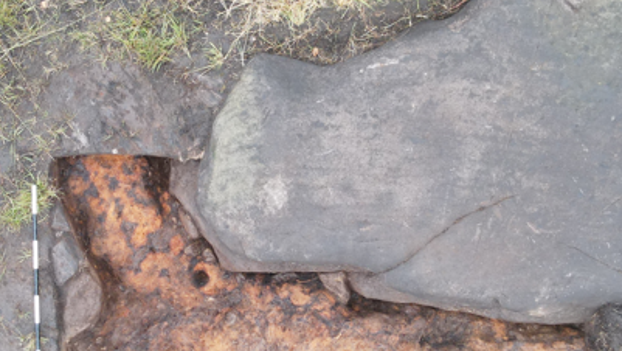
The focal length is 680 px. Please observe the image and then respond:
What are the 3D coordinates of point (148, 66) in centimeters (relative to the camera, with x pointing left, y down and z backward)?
(61, -41, -248)

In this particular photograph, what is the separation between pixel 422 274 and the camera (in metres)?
2.41

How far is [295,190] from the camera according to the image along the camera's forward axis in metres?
2.41

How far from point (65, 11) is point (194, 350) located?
1.37 meters

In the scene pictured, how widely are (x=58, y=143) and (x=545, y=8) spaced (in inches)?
72.2

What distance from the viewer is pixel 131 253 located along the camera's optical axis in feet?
8.51

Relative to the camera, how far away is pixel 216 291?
2.60m

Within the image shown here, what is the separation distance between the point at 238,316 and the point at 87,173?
0.80 meters

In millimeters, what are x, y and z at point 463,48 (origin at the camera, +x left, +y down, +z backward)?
(-537, -450, -2429)

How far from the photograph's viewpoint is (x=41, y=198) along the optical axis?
248cm

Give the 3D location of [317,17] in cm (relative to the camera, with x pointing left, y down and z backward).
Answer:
(-2, -59, -251)

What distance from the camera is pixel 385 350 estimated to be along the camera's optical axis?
2582 mm

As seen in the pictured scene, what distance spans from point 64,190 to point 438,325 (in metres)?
1.52

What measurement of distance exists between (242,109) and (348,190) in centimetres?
48

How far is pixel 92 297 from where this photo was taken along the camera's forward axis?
249cm

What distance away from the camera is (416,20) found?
2508mm

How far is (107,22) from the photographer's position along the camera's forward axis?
2.48 metres

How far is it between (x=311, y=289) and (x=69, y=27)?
135cm
